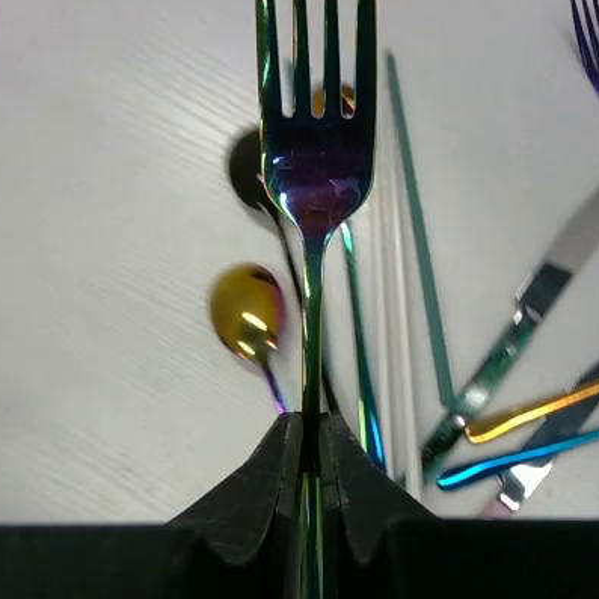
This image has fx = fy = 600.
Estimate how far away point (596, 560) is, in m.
0.032
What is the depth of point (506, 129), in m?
0.306
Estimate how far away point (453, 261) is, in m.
0.305
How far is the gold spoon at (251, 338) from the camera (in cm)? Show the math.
Actual span ≈ 2.9 cm
Edges: (219, 339), (277, 338)
Span in pixels = √((277 - 219)² + (339 - 338)²) = 58 px
Depth = focal length · actual span / span in pixels = 600 · 2.9 / 58 = 30.0 cm
